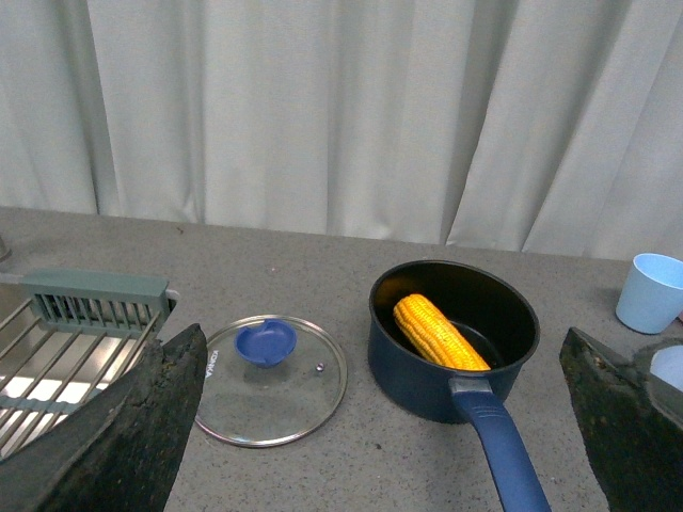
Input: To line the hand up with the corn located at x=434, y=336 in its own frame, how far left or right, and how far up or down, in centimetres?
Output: 8.7 to the right, 21.8 down
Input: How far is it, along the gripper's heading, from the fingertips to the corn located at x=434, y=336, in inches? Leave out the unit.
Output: 10.3
